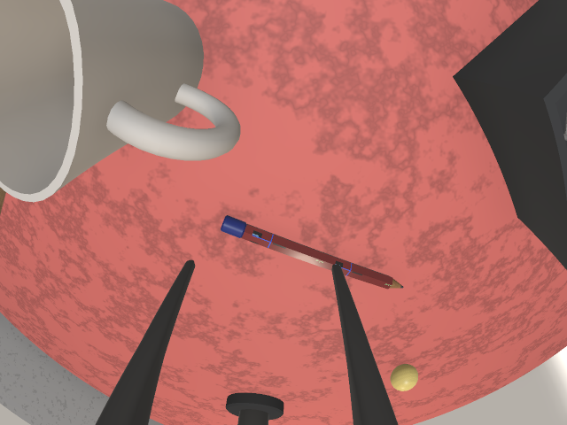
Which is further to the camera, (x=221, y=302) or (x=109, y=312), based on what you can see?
(x=109, y=312)

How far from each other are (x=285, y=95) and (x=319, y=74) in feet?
0.068

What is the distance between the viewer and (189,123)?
0.465ft

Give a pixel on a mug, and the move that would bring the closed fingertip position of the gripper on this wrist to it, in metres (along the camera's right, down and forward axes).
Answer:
(108, 76), offset (-0.034, -0.066, -0.095)

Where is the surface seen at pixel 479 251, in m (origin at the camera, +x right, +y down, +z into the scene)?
(0.162, 0.032, 0.181)

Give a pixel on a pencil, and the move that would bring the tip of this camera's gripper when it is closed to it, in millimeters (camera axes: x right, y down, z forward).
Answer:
[305,252], offset (26, -4, 24)

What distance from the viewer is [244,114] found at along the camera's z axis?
0.455 ft

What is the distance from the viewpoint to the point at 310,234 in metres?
0.177

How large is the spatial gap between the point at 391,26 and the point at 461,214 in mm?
133

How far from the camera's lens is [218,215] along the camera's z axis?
0.567 feet

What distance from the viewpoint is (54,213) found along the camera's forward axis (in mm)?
180

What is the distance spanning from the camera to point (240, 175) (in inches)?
6.21

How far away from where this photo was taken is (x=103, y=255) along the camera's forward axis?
0.200 meters

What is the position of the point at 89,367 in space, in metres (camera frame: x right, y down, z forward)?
(-0.382, 0.306, 0.371)

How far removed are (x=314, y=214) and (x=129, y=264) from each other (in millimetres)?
160

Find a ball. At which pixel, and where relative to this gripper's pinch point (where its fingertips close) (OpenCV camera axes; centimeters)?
[404, 377], offset (15.1, 16.0, 9.9)

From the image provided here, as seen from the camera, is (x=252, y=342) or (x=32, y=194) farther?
(x=252, y=342)

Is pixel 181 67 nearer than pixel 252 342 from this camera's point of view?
Yes

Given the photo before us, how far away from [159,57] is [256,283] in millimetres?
169

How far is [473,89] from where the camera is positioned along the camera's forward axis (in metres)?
0.107
